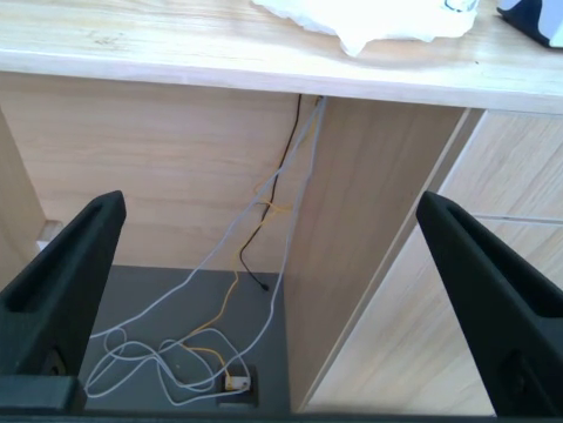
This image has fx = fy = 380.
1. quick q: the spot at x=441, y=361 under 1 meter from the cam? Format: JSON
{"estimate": true}
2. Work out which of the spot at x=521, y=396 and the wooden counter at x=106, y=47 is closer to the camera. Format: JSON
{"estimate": "spot at x=521, y=396"}
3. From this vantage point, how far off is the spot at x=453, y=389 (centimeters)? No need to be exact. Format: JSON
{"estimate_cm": 82}
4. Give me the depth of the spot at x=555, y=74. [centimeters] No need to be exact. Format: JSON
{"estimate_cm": 38}
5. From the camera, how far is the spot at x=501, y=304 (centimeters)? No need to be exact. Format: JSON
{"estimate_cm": 10}
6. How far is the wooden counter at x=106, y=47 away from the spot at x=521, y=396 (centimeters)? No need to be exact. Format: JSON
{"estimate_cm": 34}
